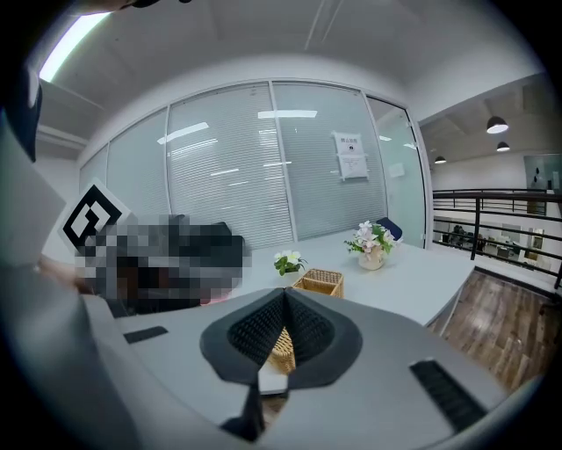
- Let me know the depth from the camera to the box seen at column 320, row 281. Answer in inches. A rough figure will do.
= 15
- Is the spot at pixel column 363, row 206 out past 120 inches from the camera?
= no
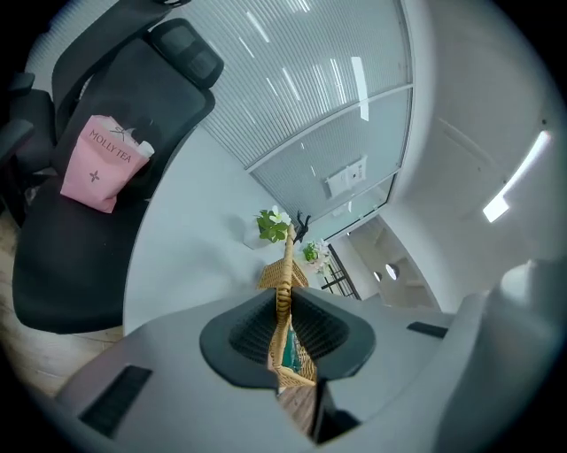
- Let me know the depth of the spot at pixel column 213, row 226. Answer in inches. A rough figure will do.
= 12
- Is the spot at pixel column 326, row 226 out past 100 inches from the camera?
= no
